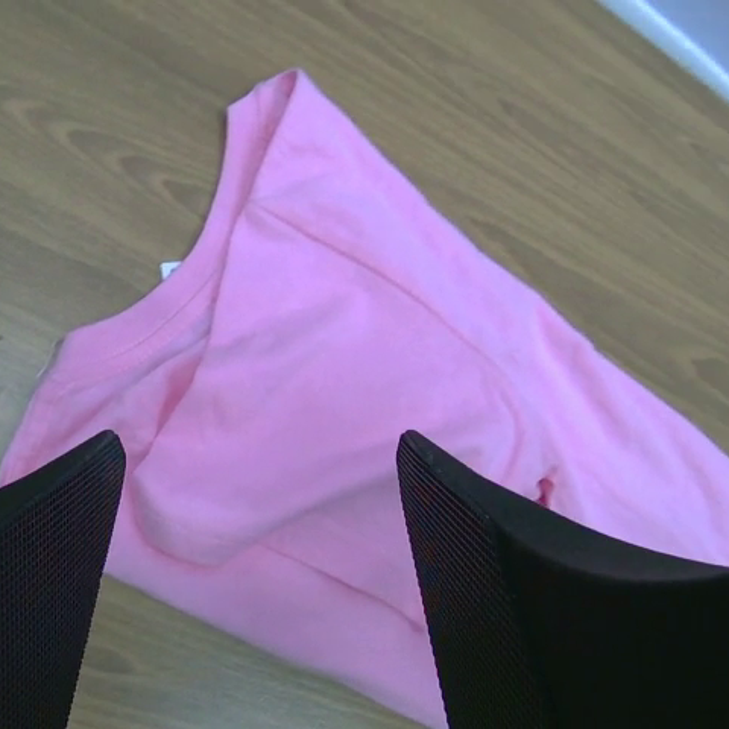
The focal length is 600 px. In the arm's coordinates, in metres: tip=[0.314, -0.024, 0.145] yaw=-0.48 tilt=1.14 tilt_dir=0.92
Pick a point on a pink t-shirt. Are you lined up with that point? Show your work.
Pink t-shirt: pixel (354, 350)
Where the gripper would land if lowered vertically: (171, 476)
Gap right in the picture ≈ 0.088 m
Gap up in the picture ≈ 0.063 m
Picture right, in the arm's axes = (cos(yaw), sin(yaw)) = (cos(-0.48), sin(-0.48)) = (0.887, -0.462)
Picture up, in the arm's axes = (-sin(yaw), cos(yaw)) = (0.462, 0.887)
Move = gap right × picture right + gap up × picture up = 0.088 × (0.887, -0.462) + 0.063 × (0.462, 0.887) = (0.107, 0.015) m
New position = tip + move = (0.314, -0.024) + (0.107, 0.015) = (0.421, -0.009) m
Length of the move = √(0.107² + 0.015²) = 0.108 m
Lined up (within 0.02 m)? 0.108 ≥ 0.02, so no
